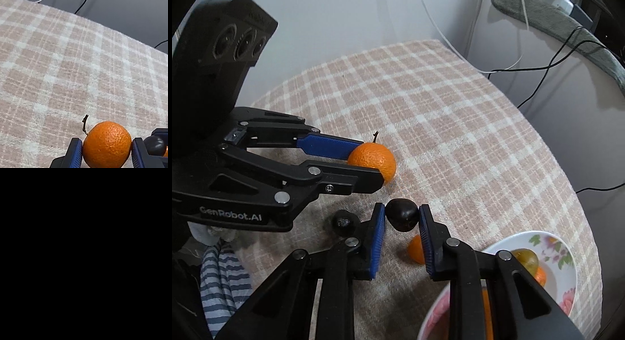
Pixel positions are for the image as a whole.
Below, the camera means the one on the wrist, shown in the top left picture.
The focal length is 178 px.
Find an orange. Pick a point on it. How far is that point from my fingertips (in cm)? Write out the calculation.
Where the fingertips would meet: pixel (107, 143), depth: about 13.1 cm
Orange: pixel (106, 146), depth: about 10.9 cm
Forward = object depth - fingertip depth = 10.9 - 13.1 = -2.2 cm
Right of the fingertips: about 0.0 cm
Down from the fingertips: about -0.4 cm
Total distance = sqrt(forward^2 + right^2 + down^2) = sqrt((-2.2)^2 + 0.0^2 + (-0.4)^2) = 2.2 cm
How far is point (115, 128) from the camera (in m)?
0.117
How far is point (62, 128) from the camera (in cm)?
15.4
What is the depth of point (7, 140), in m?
0.123
